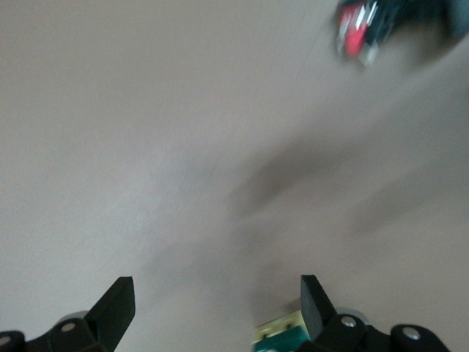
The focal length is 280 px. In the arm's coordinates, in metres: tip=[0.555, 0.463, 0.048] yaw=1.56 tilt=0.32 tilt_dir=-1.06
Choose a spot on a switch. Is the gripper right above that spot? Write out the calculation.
Switch: at (283, 334)
Where the gripper would land: (240, 238)
Gap right in the image ≈ 0.036 m
Gap up in the image ≈ -0.066 m
Image right, in the arm's axes = (cos(yaw), sin(yaw)) = (cos(1.56), sin(1.56)) = (0.011, 1.000)
Image up, in the arm's axes = (-sin(yaw), cos(yaw)) = (-1.000, 0.011)
Move = gap right × image right + gap up × image up = 0.036 × (0.011, 1.000) + (-0.066) × (-1.000, 0.011) = (0.066, 0.035) m
New position = tip + move = (0.555, 0.463) + (0.066, 0.035) = (0.621, 0.498) m
Length of the move = √(0.066² + 0.035²) = 0.075 m
Lined up (within 0.02 m)? 0.075 ≥ 0.02, so no
